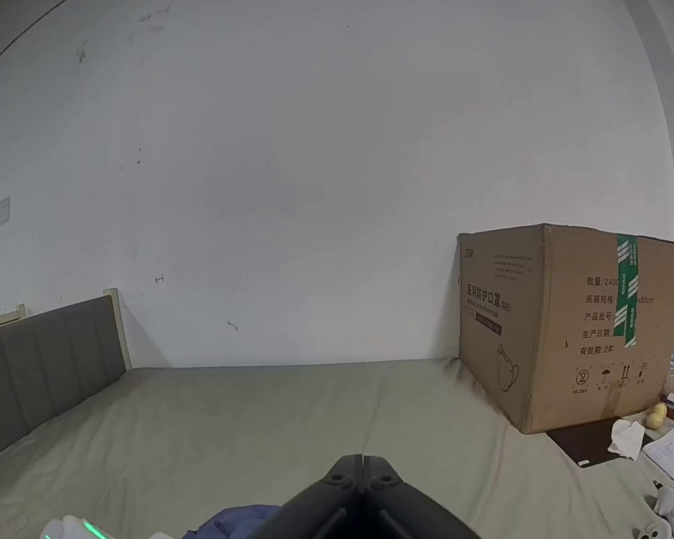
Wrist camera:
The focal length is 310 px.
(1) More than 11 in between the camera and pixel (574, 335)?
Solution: Yep.
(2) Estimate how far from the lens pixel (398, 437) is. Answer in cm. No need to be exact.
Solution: Roughly 64 cm.
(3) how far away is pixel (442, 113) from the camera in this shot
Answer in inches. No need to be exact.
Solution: Roughly 45 in.
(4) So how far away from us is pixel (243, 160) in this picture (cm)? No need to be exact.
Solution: Roughly 121 cm.
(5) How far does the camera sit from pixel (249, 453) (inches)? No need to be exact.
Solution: Roughly 24 in.
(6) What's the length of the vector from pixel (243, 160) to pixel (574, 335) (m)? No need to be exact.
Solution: Roughly 1.25 m.
